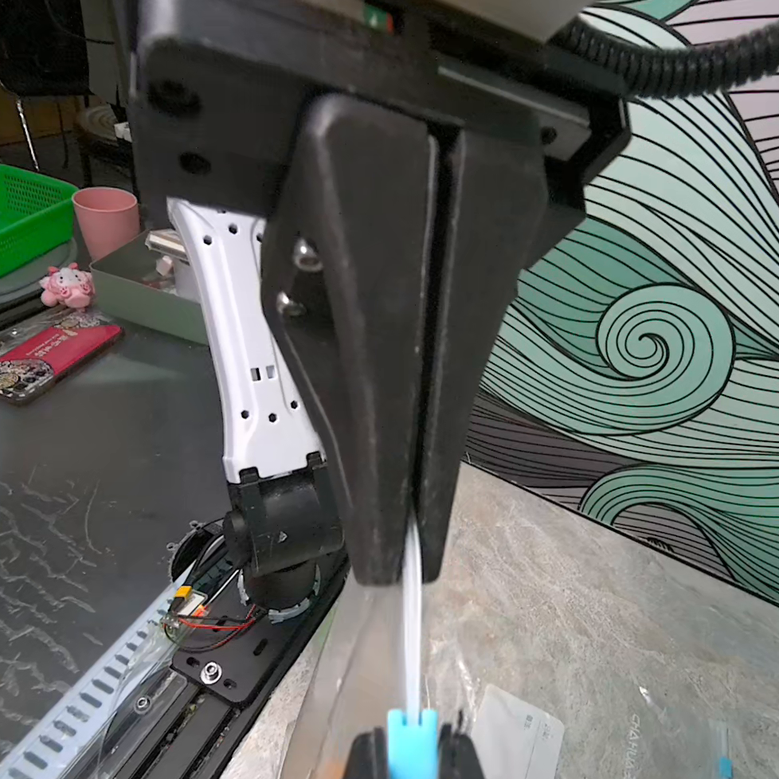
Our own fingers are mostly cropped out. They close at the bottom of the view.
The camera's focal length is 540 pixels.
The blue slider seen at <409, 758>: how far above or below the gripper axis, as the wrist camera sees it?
Nudge it 6 millimeters up.

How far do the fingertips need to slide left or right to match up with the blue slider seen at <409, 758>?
About 3 millimeters to the left.

